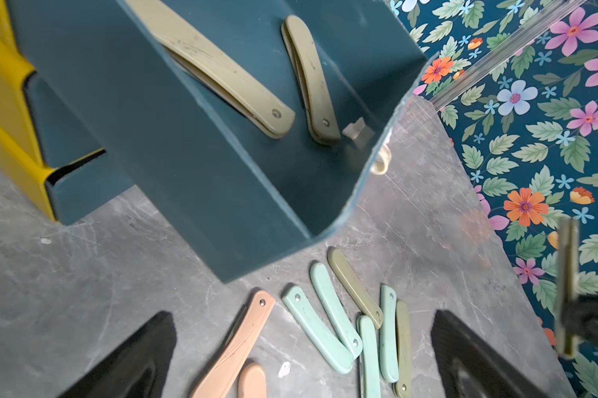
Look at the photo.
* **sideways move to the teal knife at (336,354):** right 0.03 metres
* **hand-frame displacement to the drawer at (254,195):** left 0.01 metres, up 0.05 metres, back 0.01 metres
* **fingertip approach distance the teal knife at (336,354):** 0.10 metres
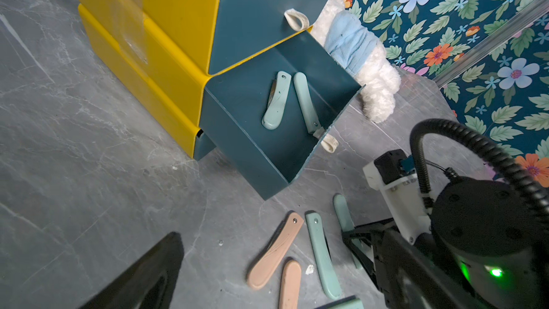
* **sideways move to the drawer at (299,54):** right 0.02 metres
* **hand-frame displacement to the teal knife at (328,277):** right 0.05 metres, down 0.20 metres, forward 0.09 metres
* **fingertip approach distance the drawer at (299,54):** 0.26 metres
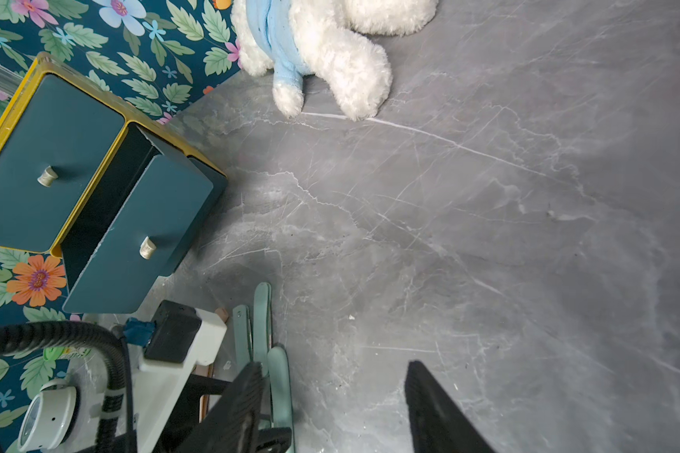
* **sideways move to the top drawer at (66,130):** left 0.28 metres
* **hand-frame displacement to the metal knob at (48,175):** left 0.29 metres, up 0.01 metres, forward 0.20 metres
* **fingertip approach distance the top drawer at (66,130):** 0.23 metres
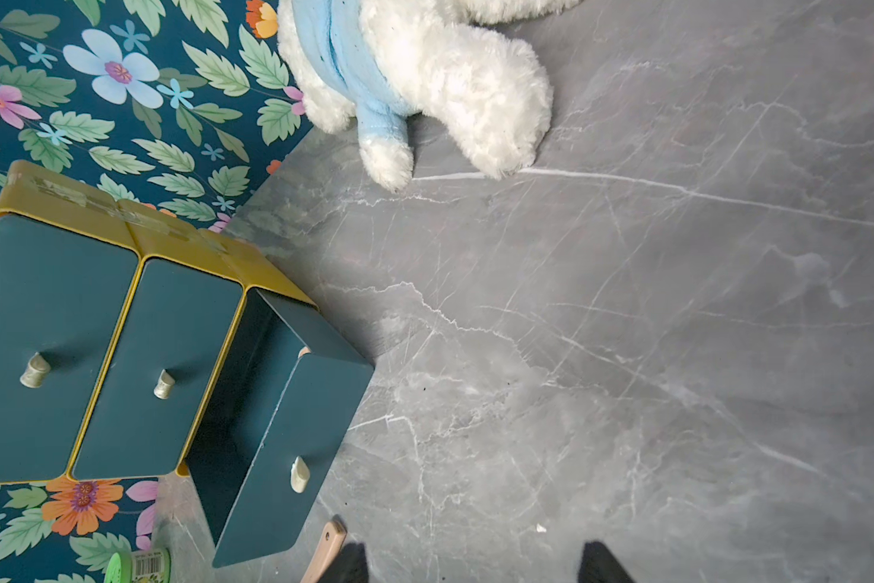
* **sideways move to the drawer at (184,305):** left 0.23 metres
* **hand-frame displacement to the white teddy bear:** left 0.06 metres, up 0.13 metres, forward 0.27 metres
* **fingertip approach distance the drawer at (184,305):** 0.24 metres
